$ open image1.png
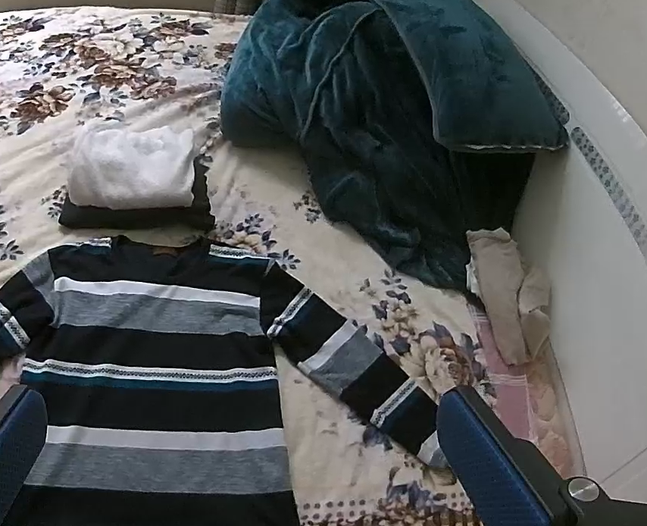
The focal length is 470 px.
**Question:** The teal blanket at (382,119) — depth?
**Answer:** 103.0 centimetres

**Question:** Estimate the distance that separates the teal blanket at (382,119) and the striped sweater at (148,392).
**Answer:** 75.7 centimetres

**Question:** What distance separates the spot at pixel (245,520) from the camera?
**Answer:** 65.3 centimetres

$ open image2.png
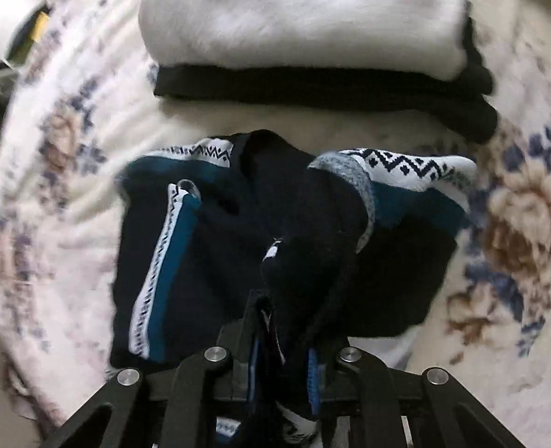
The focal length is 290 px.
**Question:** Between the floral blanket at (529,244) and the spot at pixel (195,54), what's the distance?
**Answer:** 34.3 centimetres

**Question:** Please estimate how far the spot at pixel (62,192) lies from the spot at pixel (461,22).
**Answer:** 46.2 centimetres

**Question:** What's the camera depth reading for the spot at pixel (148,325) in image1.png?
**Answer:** 80.0 centimetres

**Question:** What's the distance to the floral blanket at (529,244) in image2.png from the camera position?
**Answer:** 18.3 centimetres

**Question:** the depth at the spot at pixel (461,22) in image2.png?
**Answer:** 12.1 centimetres

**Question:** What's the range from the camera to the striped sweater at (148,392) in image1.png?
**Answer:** 73.1 centimetres

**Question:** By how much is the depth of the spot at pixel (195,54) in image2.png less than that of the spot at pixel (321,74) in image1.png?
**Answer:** 81.9 centimetres

